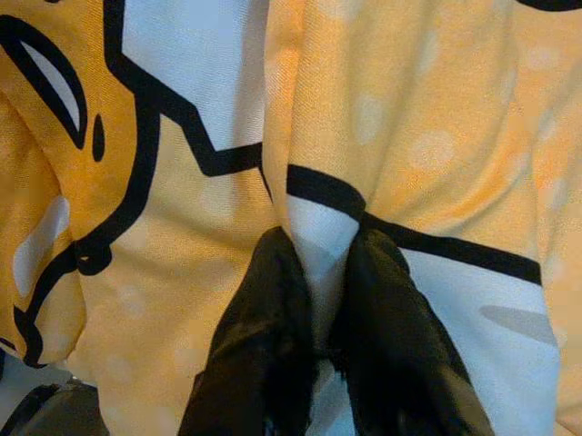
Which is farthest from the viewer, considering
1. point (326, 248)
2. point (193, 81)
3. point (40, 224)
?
point (40, 224)

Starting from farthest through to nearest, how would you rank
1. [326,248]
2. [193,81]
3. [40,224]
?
[40,224] > [193,81] > [326,248]

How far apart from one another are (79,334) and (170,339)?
0.053m

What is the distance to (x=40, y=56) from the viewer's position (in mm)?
111

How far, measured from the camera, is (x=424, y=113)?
9.1 cm

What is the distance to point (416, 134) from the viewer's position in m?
0.092

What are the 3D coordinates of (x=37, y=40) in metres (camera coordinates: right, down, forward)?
(-0.076, -0.052, 0.109)

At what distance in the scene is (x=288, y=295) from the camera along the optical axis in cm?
6.6

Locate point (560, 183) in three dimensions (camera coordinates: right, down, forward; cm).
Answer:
(8.2, -0.9, 11.2)

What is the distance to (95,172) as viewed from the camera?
4.51 inches

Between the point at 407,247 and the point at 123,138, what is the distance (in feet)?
0.284

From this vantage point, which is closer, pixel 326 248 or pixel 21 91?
pixel 326 248

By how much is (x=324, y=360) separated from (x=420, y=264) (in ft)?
0.126

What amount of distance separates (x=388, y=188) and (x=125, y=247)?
0.082 m

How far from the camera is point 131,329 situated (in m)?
0.124

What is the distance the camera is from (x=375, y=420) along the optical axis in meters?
0.064

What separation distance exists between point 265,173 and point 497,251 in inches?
2.58

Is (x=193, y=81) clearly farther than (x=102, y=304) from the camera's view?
No

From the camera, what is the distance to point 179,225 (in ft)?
0.358

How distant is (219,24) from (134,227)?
0.063 m

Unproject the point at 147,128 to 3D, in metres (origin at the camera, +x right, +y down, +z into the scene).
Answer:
(-0.041, -0.024, 0.103)

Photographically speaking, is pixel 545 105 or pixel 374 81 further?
pixel 545 105

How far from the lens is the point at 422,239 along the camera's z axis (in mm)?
99
